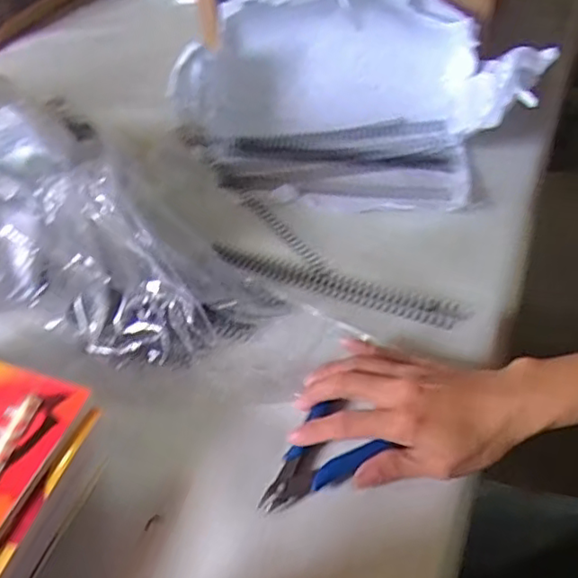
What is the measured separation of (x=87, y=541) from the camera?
0.392m

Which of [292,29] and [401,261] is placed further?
[292,29]

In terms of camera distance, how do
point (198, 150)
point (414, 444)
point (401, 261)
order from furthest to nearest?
point (198, 150) > point (401, 261) > point (414, 444)

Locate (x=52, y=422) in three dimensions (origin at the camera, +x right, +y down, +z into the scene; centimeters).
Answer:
(-14.4, 8.2, 38.0)

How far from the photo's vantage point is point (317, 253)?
0.534 meters

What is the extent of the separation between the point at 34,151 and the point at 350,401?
0.277 m

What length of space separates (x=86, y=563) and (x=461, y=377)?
26.2 centimetres

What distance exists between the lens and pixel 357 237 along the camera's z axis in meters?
0.544

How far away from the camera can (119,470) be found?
41.7 cm

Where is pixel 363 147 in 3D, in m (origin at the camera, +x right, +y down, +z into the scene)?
(0.076, -0.143, 0.625)

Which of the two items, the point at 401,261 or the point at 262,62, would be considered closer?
the point at 401,261

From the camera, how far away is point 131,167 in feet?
1.732

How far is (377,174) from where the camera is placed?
1.949 feet

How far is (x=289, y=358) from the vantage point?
46.3 centimetres

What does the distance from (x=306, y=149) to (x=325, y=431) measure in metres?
0.331

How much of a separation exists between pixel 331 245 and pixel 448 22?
0.831ft

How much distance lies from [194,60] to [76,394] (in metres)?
0.352

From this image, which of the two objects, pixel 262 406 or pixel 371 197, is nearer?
pixel 262 406

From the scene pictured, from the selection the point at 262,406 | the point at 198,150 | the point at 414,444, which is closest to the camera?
the point at 414,444

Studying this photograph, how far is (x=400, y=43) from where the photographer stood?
2.049 feet

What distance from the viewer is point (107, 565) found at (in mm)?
384

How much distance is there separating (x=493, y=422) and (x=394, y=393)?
64 millimetres

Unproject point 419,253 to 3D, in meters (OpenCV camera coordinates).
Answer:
(0.112, -0.031, 0.529)
